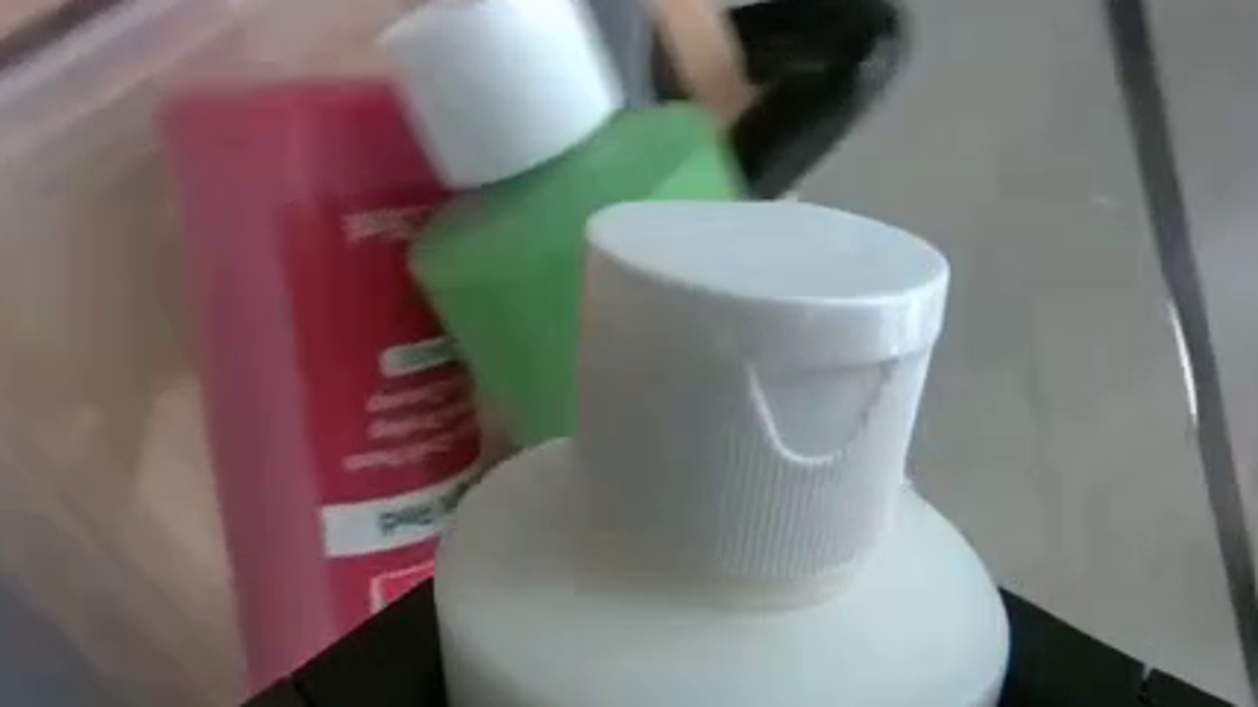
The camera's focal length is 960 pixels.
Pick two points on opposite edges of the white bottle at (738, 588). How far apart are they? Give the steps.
Real size ~ 4.7 cm
Edges: (438, 588), (995, 588)
Size in pixels = 995 - 438 = 557 px
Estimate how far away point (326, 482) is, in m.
0.15
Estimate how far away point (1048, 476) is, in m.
1.54
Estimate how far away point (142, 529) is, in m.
0.20
